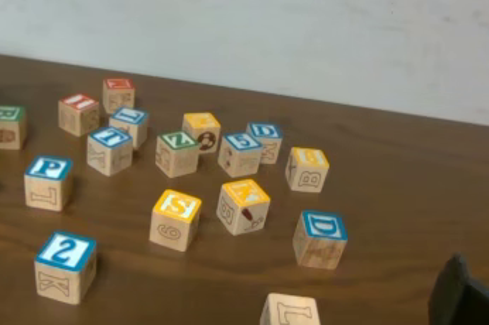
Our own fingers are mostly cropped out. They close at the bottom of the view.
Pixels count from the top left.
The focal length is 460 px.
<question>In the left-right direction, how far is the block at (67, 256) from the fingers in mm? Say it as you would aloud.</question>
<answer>left by eighty-one millimetres</answer>
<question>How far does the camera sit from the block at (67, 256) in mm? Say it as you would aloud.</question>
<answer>two hundred eighty-three millimetres</answer>
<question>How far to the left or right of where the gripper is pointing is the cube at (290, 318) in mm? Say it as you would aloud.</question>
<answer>right by fifty-four millimetres</answer>
